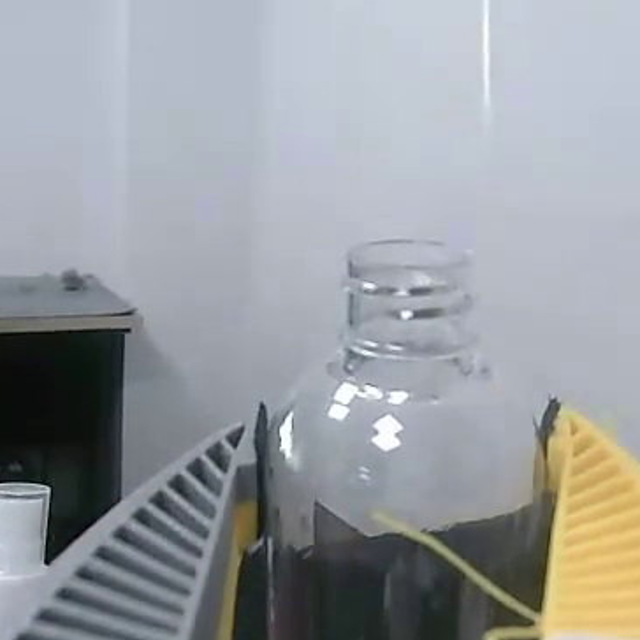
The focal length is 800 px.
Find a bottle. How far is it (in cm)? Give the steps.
Pixel: (405, 429)
Opposite edges: (268, 484), (540, 484)
Size in the image = 540 - 268 = 272 px
Actual size: about 4.1 cm
Distance = focal length * actual size / size in the image = 800 * 4.1 / 272 = 12.1 cm
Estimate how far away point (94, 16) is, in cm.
169.8
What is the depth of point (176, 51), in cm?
166.7
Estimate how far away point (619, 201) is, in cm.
81.2
